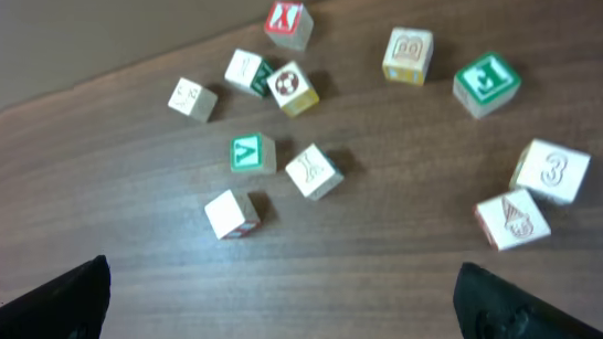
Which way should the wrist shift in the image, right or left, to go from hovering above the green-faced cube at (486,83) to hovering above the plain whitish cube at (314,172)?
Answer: left
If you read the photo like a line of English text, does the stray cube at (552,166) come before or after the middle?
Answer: after
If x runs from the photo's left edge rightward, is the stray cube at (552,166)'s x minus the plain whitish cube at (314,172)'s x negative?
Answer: no
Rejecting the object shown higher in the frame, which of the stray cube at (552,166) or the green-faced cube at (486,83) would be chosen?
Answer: the stray cube
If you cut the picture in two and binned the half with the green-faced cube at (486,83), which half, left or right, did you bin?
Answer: right
